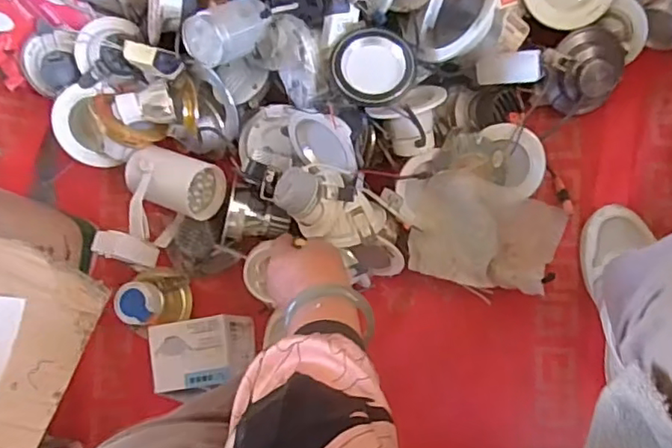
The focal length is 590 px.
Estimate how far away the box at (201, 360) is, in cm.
72.5
